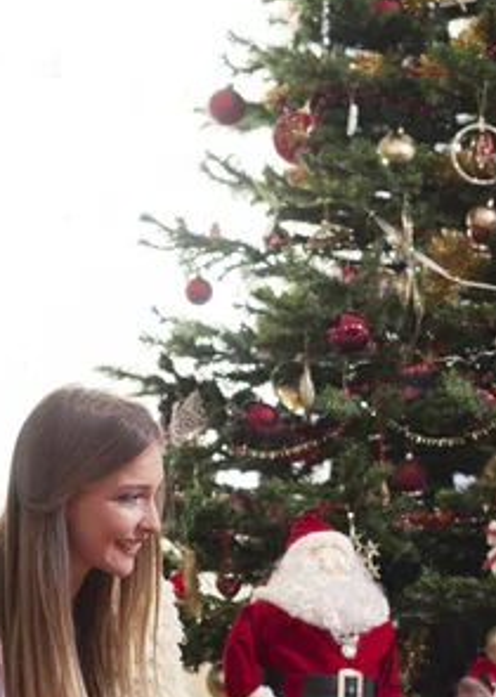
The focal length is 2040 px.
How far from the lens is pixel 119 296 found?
6.12 metres

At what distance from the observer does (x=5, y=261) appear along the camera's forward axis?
5954mm

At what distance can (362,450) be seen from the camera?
4701mm

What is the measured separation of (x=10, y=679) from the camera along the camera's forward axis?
9.14ft

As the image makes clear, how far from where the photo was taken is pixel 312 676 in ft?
14.6

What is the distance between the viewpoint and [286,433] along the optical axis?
490cm

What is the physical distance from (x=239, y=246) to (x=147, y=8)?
59.3 inches

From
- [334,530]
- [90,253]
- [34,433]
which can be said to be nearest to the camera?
[34,433]

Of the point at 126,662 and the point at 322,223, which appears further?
the point at 322,223

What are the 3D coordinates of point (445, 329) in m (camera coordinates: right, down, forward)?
(0.47, -0.04, 4.84)

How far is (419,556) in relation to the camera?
466 centimetres

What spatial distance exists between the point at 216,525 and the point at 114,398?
194cm

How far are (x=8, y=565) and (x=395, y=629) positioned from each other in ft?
7.02

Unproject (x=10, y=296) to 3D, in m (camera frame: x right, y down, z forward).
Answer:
(-0.69, -0.15, 5.94)

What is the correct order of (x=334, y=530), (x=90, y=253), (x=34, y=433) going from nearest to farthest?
(x=34, y=433)
(x=334, y=530)
(x=90, y=253)

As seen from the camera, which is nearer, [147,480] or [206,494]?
[147,480]

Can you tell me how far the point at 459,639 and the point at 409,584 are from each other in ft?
1.00

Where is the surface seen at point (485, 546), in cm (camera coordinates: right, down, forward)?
(55, 46, 475)

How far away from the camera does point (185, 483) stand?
15.9ft

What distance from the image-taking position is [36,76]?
20.0 feet

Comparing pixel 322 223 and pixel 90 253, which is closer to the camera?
pixel 322 223

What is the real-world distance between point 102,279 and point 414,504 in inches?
67.2

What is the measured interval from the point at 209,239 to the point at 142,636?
2.23 meters
